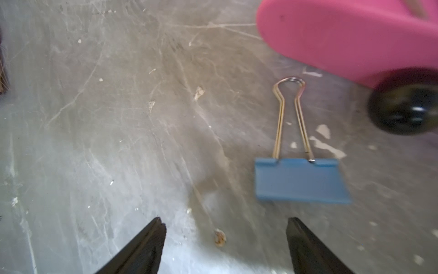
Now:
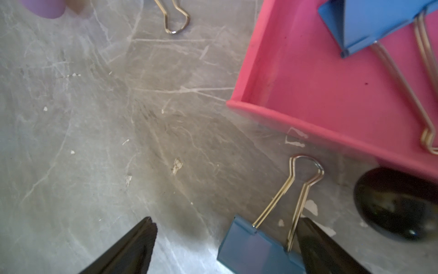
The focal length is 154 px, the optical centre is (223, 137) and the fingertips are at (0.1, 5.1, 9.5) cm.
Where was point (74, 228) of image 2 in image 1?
[95, 149]
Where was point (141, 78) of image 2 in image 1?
[172, 15]
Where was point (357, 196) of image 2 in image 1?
[370, 108]
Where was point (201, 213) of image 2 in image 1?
[218, 135]
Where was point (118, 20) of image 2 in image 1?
out of view
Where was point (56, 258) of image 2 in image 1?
[74, 176]
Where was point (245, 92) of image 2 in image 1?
out of view
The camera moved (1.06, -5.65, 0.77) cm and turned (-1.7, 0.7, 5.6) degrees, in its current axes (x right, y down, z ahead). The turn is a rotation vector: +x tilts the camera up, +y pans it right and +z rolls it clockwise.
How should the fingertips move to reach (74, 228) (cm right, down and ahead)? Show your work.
Same point in image 1: (95, 149)
Lens distortion: small
Without the rotation = (95, 149) rotated by (1.7, -0.7, -5.6) degrees = (94, 157)
Disparity in y = 157 - 228 = -71 px
Pixels from centre = 157 - 137 = 20 px
Depth = (focal length * move down - pixels from centre * move ahead) / disparity = (154 * (-5.65) - 20 * 0.77) / (-71) = (-870.1 - 15.4) / (-71) = -885.5 / (-71) = 12.5 cm
Right of the camera ≈ -12.1 cm
Down from the camera ≈ 6.9 cm
Offset = (right, down, depth) - fingertips = (-12.1, 6.9, 12.5) - (0.1, 5.1, 9.5) = (-12.2, 1.8, 3.0) cm
If I closed now, would that point be between the fingertips? no
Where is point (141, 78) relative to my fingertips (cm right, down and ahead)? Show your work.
Same point in image 1: (172, 15)
Lens distortion: small
Without the rotation = (172, 15) rotated by (1.7, -0.7, -5.6) degrees = (156, 13)
Disparity in y = 13 - 78 = -65 px
Pixels from centre = 13 - 137 = -124 px
Depth = (focal length * move down - pixels from centre * move ahead) / disparity = (154 * (-5.65) - (-124) * 0.77) / (-65) = (-870.1 - (-95.48)) / (-65) = -774.62 / (-65) = 11.9 cm
Right of the camera ≈ -6.4 cm
Down from the camera ≈ -4.2 cm
Offset = (right, down, depth) - fingertips = (-6.4, -4.2, 11.9) - (0.1, 5.1, 9.5) = (-6.5, -9.3, 2.4) cm
If I closed now, would that point be between the fingertips? no
